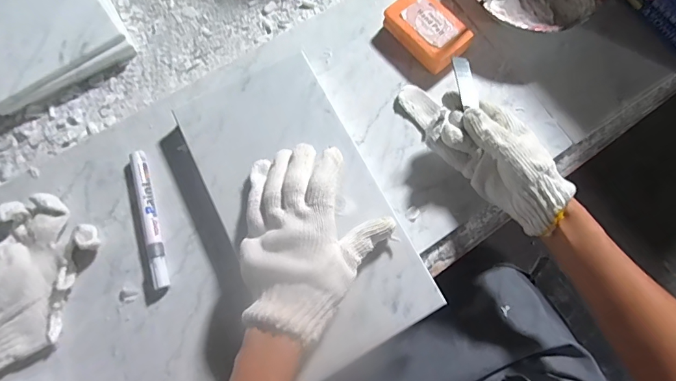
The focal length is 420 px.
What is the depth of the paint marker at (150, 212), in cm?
42.9
